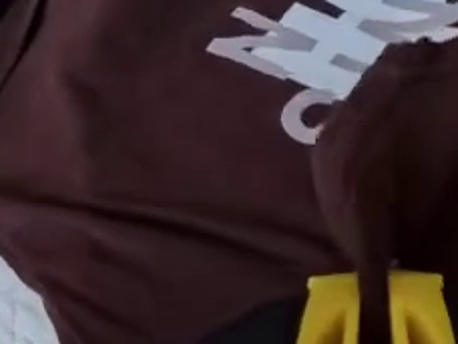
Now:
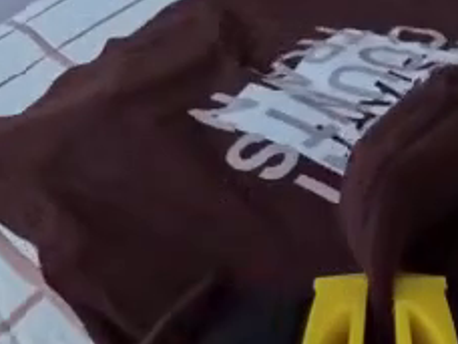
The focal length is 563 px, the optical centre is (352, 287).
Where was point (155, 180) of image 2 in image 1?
out of view
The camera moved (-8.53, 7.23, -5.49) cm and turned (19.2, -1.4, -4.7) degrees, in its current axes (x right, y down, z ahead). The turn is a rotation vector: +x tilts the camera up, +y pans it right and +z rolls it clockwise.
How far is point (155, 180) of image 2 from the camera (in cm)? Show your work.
Same point in image 1: out of view, so can't triangulate
Estimated depth ≈ 40.5 cm
